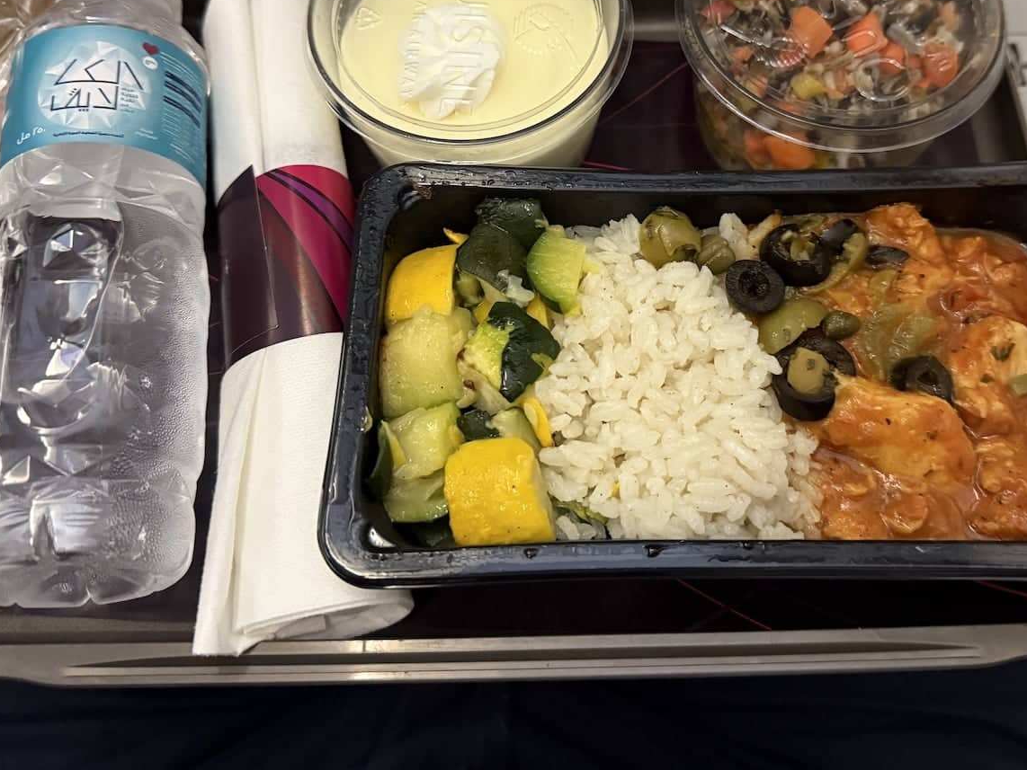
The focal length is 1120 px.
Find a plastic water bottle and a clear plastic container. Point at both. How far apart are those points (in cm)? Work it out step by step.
Plastic water bottle: at (85, 305), depth ≈ 28.8 cm
Clear plastic container: at (469, 33), depth ≈ 30.3 cm
Offset in the image plane ≈ 12.2 cm
Depth offset = 30.3 - 28.8 = 1.5 cm
Total distance = sqrt(offset in the image plane^2 + depth offset^2) = sqrt(12.2^2 + 1.5^2) = 12.3 cm
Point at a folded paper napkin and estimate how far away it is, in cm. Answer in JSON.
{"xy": [274, 323], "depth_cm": 27.9}
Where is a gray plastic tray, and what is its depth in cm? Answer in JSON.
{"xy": [546, 611], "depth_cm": 27.3}
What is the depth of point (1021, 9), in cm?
34.0
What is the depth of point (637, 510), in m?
0.257
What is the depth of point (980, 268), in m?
0.286
